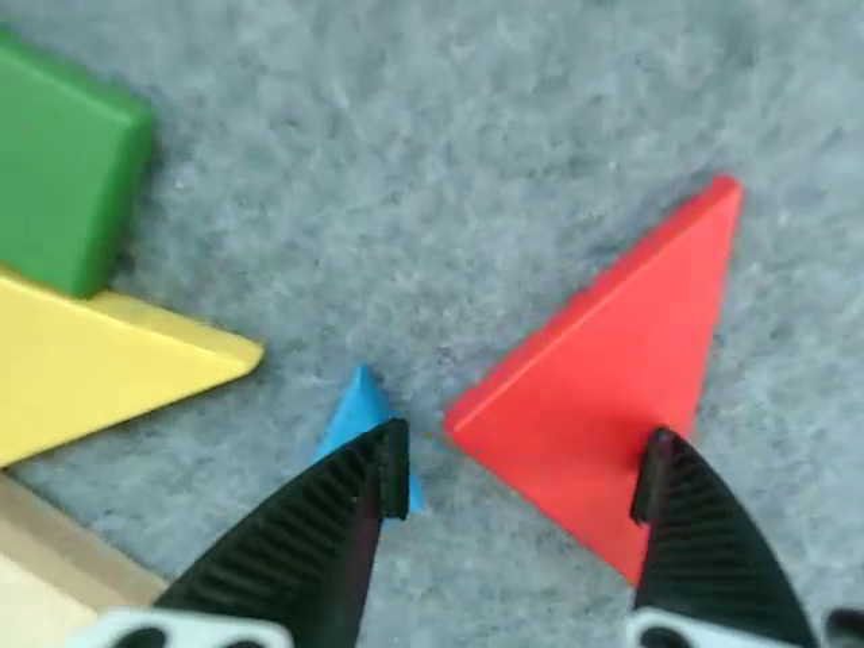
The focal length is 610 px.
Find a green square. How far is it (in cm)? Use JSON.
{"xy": [76, 138], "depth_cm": 9.8}
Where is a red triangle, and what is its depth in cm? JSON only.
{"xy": [559, 421], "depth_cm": 12.2}
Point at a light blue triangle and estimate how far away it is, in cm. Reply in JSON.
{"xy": [365, 408], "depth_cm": 12.0}
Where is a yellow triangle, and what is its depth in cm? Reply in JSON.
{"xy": [100, 361], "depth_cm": 11.6}
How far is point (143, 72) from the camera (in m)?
0.103
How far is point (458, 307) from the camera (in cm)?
11.9
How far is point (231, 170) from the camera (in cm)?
10.9
